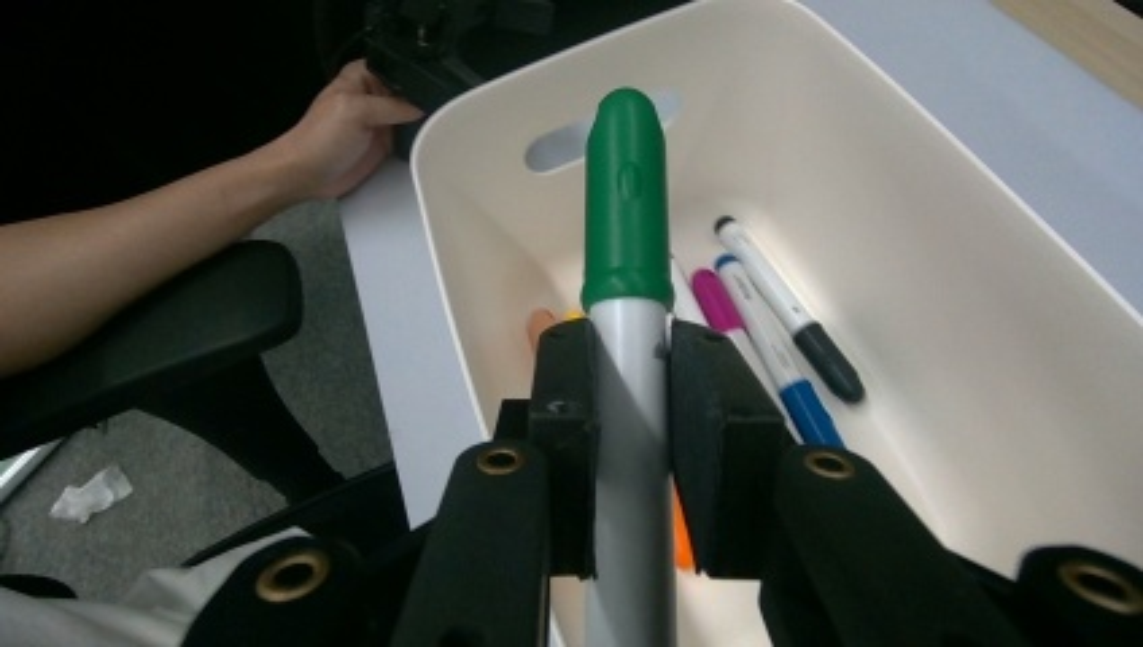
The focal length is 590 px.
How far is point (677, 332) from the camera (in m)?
0.10
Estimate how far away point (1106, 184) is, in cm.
34.7
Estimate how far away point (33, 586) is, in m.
0.43
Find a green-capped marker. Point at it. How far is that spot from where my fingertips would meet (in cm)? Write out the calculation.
Where the fingertips would meet: at (617, 358), depth ≈ 11.2 cm
Green-capped marker: at (624, 254), depth ≈ 10.7 cm
Ahead = object depth − fingertip depth = 10.7 − 11.2 = -0.5 cm
Right of the fingertips ≈ 0.1 cm
Down from the fingertips ≈ -1.9 cm
Total distance = √(ahead² + right² + down²) = √((-0.5)² + 0.1² + (-1.9)²) = 2.0 cm
